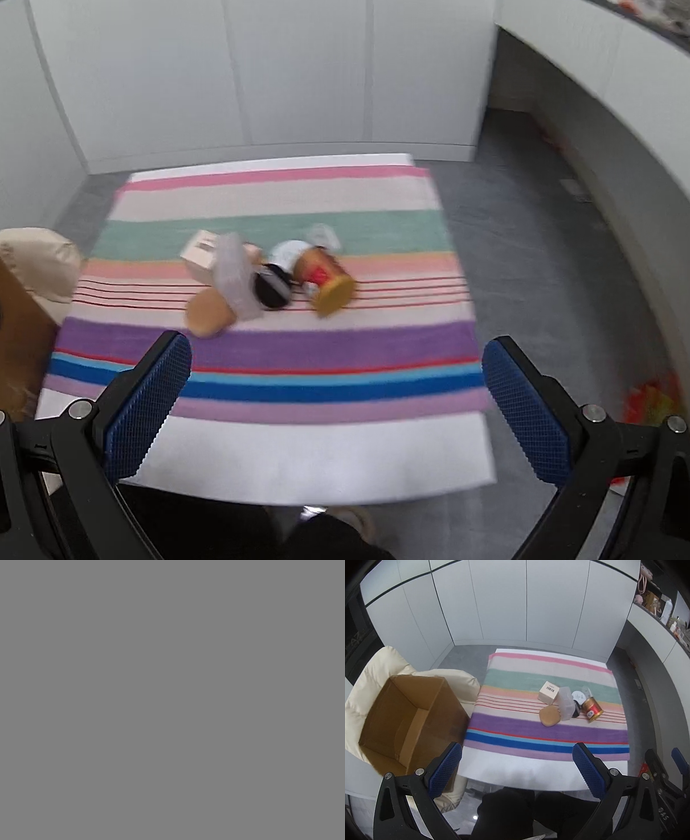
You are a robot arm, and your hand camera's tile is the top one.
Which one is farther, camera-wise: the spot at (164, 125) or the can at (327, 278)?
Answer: spot at (164, 125)
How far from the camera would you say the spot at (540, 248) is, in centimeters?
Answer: 105
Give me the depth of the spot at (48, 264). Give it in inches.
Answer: 16
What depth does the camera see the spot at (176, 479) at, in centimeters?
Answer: 29
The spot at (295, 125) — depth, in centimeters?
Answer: 122
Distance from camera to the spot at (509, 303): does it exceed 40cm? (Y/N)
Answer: Y
